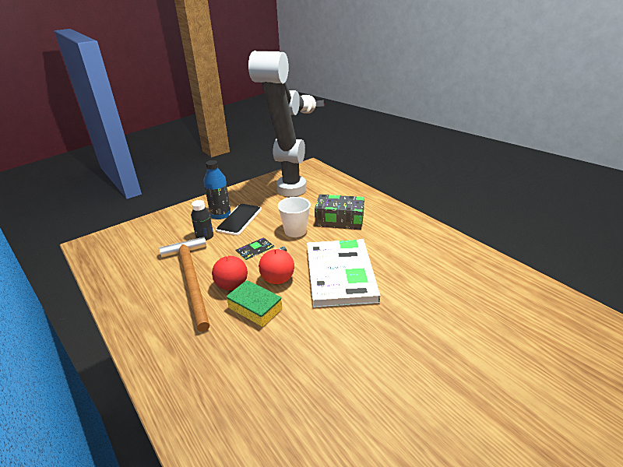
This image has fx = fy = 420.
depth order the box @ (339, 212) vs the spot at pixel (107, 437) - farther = The spot at pixel (107, 437).
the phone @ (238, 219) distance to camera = 115 cm.
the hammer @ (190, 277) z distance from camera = 92 cm.
